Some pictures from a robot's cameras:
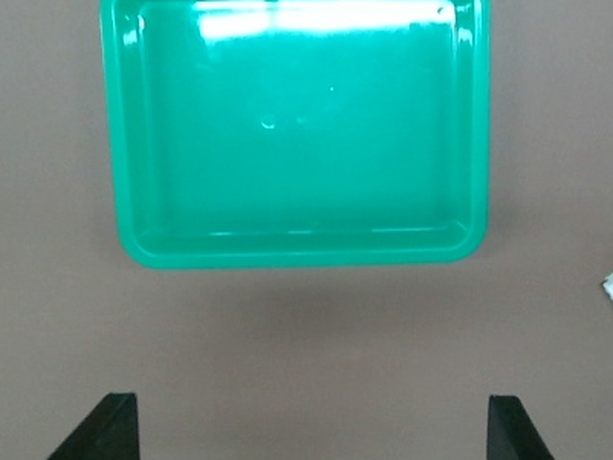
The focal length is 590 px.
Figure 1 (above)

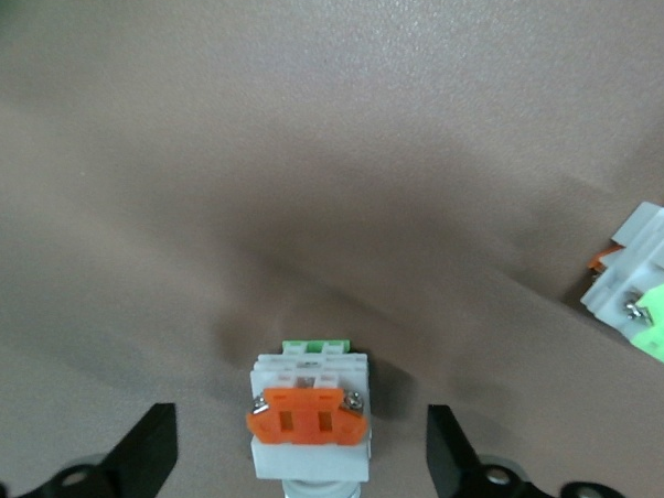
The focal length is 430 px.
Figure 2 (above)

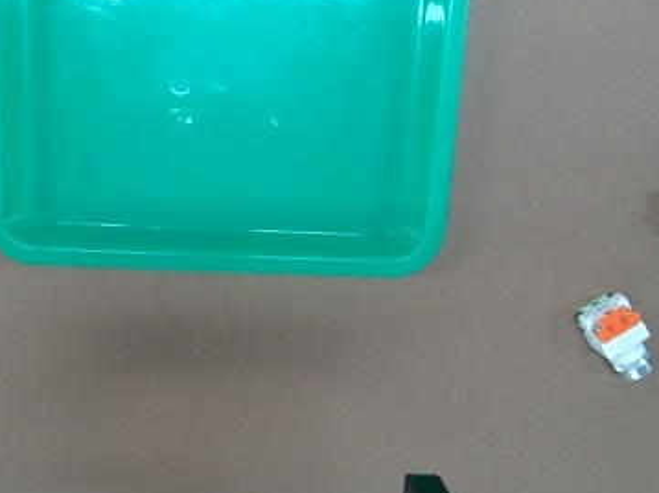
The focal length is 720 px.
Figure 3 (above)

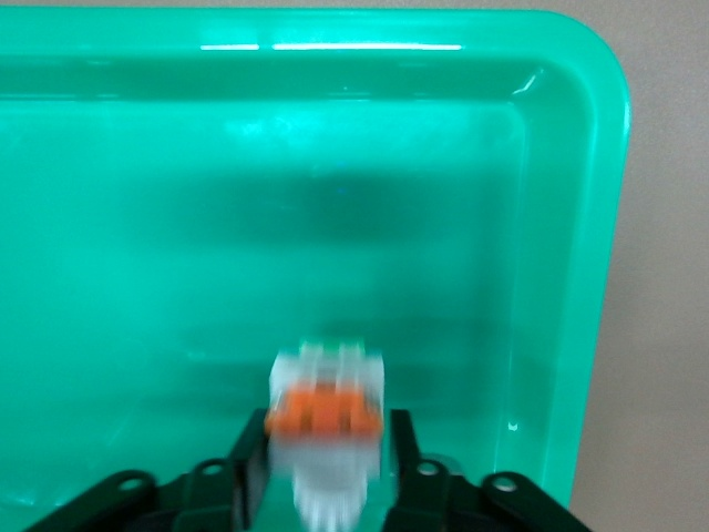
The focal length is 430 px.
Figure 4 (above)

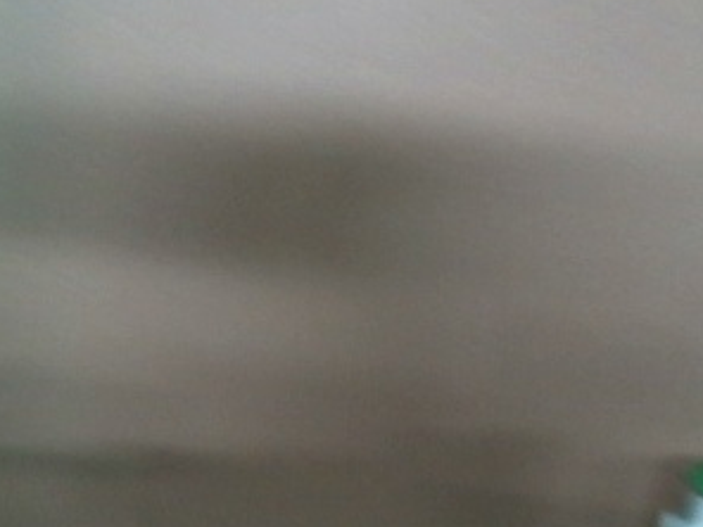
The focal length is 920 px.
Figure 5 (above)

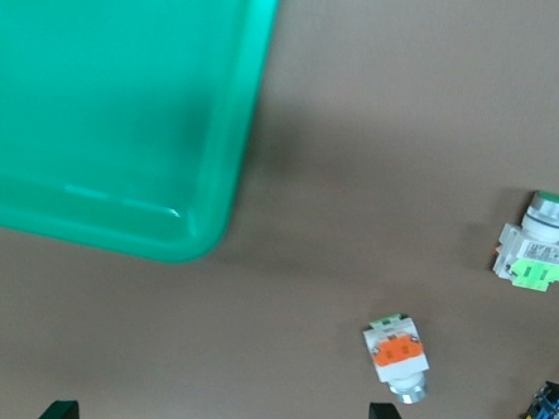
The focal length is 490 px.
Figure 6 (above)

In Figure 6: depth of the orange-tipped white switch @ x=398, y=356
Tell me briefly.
About 35.3cm from the camera.
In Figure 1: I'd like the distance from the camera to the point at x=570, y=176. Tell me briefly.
Looks like 54.0cm.
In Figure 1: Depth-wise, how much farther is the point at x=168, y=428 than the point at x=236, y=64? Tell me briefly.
Roughly 8.7cm.
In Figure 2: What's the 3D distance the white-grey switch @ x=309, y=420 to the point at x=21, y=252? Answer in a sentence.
It comes to 11.7cm.
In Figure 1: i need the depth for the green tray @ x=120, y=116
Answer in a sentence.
The green tray @ x=120, y=116 sits about 51.9cm away.
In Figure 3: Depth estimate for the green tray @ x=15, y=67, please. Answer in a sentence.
The green tray @ x=15, y=67 sits about 47.1cm away.
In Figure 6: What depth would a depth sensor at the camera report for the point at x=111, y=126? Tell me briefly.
31.7cm.
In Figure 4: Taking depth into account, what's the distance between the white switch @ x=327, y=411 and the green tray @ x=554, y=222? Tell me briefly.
Roughly 11.1cm in a straight line.
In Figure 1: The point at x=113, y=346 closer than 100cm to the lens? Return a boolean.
true
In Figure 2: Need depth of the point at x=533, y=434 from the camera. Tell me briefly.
Somewhere near 15.2cm.
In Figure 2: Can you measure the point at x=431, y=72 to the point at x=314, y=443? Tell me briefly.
Close to 11.4cm.
